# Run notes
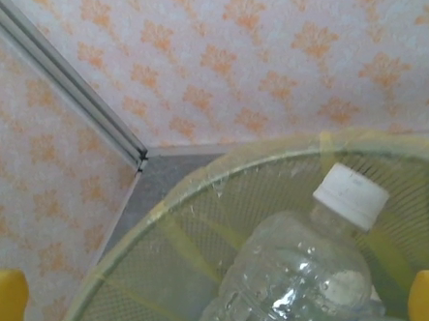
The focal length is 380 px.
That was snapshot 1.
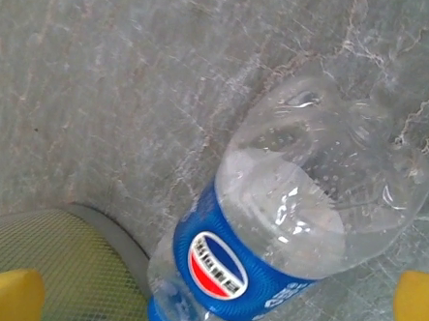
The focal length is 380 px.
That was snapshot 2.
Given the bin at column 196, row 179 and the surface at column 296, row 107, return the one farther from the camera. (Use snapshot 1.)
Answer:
I'd go with the surface at column 296, row 107.
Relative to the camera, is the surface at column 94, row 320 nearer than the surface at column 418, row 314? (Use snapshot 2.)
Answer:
No.
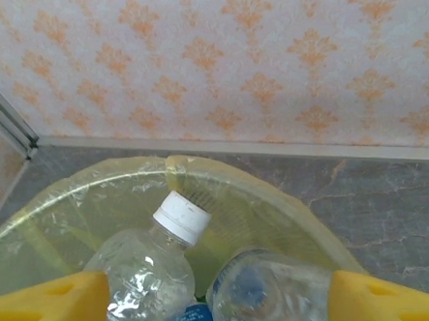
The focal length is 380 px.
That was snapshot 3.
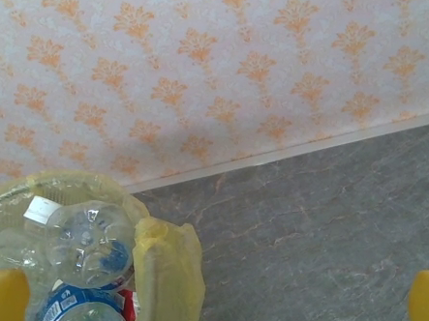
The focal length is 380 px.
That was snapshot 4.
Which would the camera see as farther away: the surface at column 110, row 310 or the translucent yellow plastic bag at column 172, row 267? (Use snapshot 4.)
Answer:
The surface at column 110, row 310, by depth.
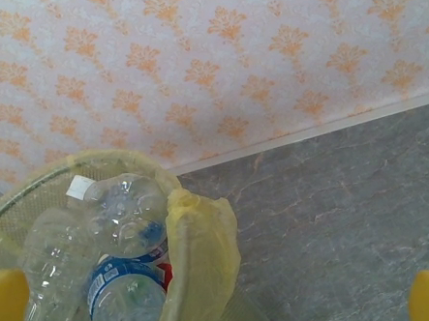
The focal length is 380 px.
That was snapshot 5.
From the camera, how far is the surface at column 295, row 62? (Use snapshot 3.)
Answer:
It's about 47.8 cm away.
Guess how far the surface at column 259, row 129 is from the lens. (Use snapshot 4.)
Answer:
Around 65.1 cm.
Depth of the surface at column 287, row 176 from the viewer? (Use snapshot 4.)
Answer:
61.3 cm or so.
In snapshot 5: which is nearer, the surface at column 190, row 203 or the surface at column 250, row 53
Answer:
The surface at column 190, row 203 is closest.
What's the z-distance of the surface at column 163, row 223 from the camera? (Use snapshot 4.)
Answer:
Close to 27.2 cm.
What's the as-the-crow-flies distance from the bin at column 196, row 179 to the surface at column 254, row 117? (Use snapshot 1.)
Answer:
About 40.6 cm apart.
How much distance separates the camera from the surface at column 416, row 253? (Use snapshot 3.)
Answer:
I'd estimate 43.9 cm.
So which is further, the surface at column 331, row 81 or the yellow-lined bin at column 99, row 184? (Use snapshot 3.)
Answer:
Probably the surface at column 331, row 81.
